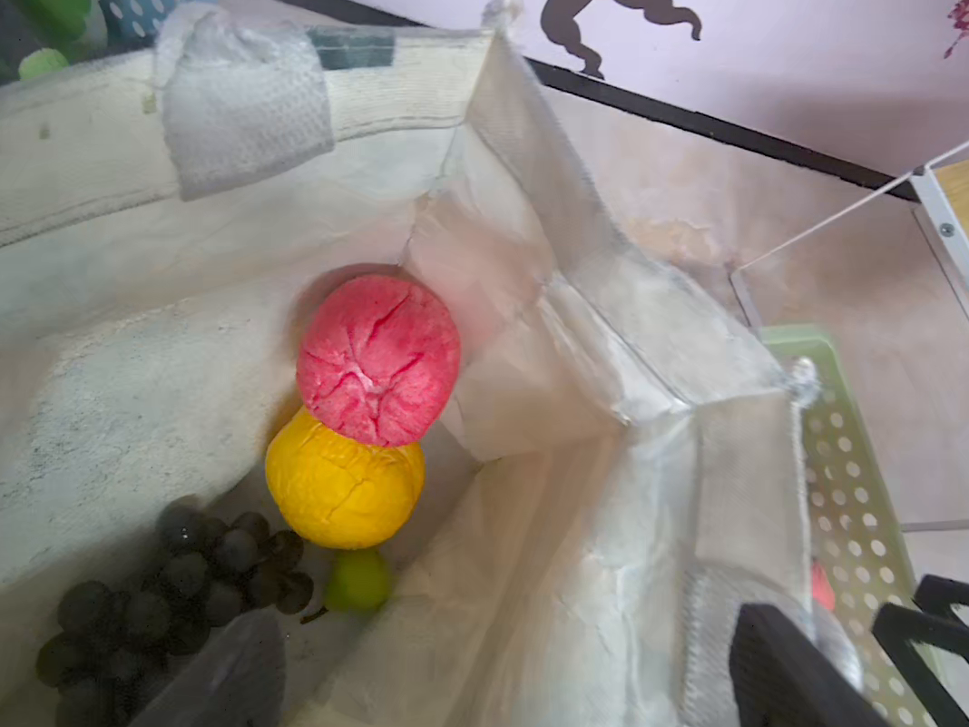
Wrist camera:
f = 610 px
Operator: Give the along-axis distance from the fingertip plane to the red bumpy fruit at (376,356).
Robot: 5.5 in forward.
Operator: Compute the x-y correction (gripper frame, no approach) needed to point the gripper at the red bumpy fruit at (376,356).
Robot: It's 1.8 in to the left and 1.4 in down in the gripper's frame.
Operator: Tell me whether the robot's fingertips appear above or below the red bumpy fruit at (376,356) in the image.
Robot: In the image, the robot's fingertips are below the red bumpy fruit at (376,356).
